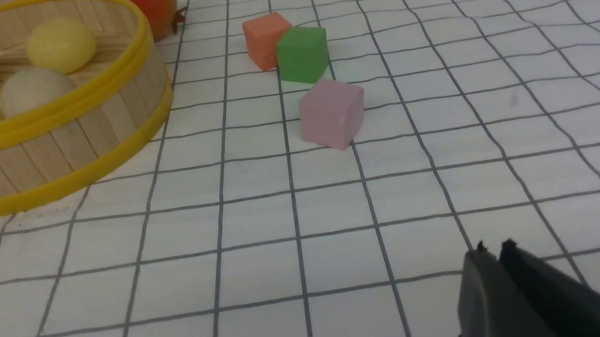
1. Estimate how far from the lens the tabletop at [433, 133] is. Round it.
0.33 m.
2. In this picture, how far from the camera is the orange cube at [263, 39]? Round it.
0.40 m.
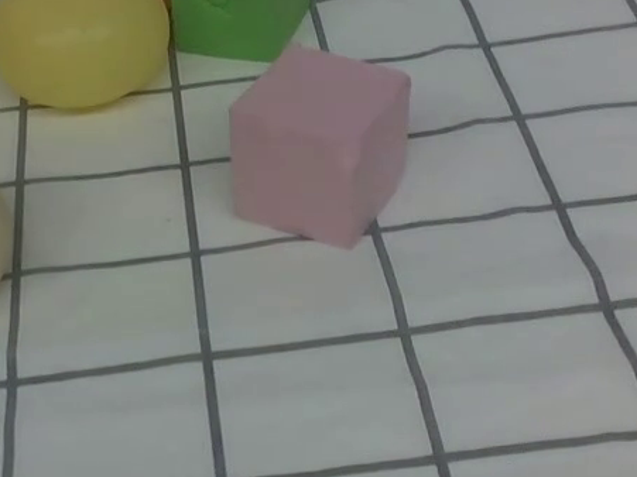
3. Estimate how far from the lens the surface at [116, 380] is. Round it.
0.30 m.
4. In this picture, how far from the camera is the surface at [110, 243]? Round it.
0.34 m.
